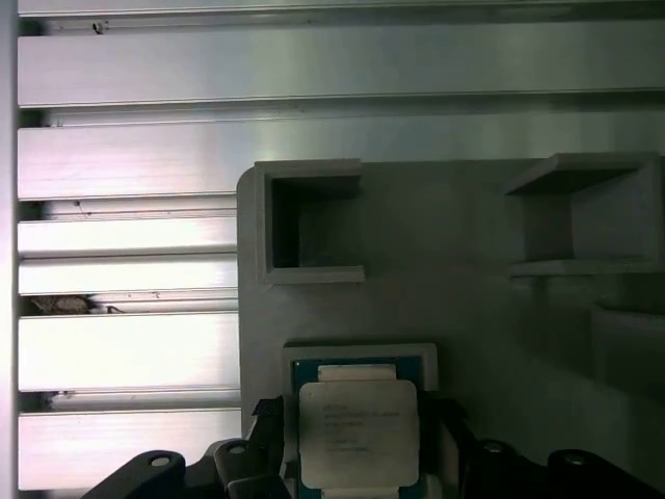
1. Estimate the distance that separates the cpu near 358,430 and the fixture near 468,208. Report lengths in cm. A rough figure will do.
Around 9 centimeters, point to point.
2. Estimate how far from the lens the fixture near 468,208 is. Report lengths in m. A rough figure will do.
0.16 meters, roughly.
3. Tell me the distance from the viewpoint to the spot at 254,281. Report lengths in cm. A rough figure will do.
16 centimeters, roughly.
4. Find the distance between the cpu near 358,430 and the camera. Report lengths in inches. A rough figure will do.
Maybe 6 inches.
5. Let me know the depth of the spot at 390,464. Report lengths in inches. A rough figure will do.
Close to 6 inches.
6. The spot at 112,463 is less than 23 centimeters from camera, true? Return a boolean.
true
